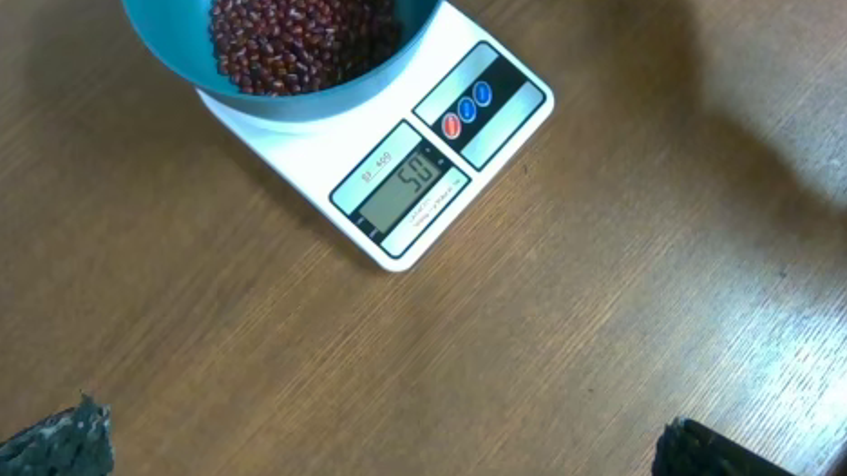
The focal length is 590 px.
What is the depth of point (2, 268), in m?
0.36
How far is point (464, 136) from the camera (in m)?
0.36
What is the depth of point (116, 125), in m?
0.38
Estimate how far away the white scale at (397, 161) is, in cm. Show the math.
Real size ~ 15.2 cm
Edge pixels: (298, 189), (459, 12)
Size in the image = sqrt((459 - 298)**2 + (189 - 12)**2) = 239 px
Distance from the camera = focal length * real size / size in the image = 590 * 15.2 / 239 = 37.5 cm
